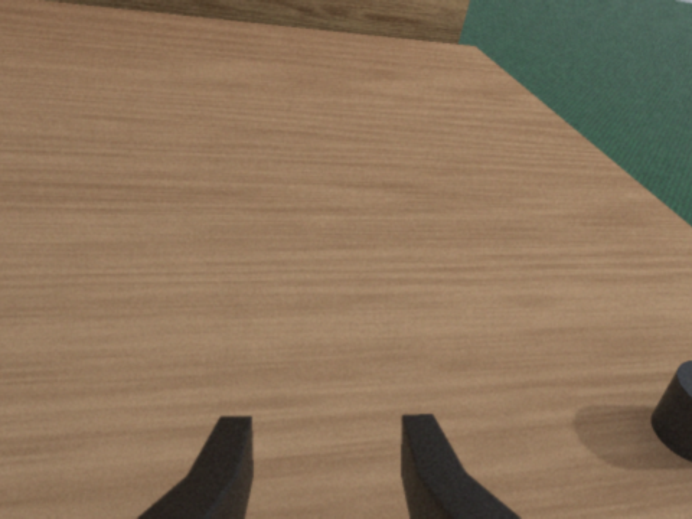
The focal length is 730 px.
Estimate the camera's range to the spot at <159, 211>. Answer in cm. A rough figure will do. approximately 32 cm
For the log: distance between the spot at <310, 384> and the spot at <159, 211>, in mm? approximately 119 mm
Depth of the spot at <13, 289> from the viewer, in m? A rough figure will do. approximately 0.26 m
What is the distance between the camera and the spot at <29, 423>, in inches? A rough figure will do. approximately 8 in
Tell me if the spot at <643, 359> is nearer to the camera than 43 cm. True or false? true
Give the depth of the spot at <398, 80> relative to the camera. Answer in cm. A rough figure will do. approximately 52 cm
